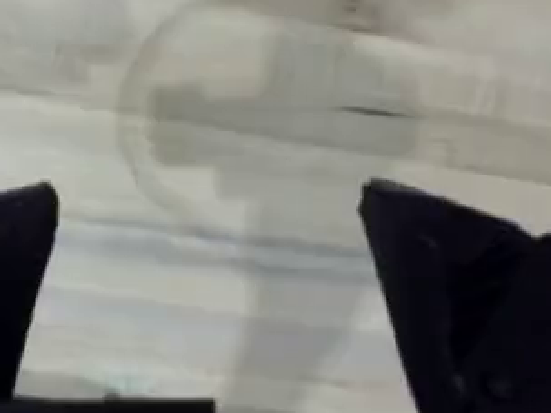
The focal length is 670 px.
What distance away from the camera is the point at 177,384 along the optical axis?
56.0cm

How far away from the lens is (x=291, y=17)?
0.497 meters

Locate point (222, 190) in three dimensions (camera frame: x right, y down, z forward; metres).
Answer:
(-0.042, -0.013, 0.523)

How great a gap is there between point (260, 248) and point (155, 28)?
19.2 centimetres

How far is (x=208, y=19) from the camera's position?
0.487m

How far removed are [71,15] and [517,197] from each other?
38.1cm

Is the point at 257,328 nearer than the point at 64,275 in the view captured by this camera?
No

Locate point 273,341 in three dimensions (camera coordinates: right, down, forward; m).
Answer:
(-0.003, 0.111, 0.564)

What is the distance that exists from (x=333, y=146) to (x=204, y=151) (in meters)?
0.102

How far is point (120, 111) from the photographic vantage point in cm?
49.4

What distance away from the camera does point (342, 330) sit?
0.571 m

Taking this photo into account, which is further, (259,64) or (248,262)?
(248,262)

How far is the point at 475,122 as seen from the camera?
54.3cm

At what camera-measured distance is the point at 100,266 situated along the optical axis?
0.522 metres

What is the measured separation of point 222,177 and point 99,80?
0.396 ft

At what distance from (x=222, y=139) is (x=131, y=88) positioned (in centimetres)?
8.0

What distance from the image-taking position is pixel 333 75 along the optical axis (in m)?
0.514

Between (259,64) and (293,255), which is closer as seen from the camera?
(259,64)

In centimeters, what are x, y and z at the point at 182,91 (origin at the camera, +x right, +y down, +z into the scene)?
(-7.1, -8.7, 49.7)

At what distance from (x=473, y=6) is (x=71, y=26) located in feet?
1.003

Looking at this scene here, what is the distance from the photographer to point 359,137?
530 mm
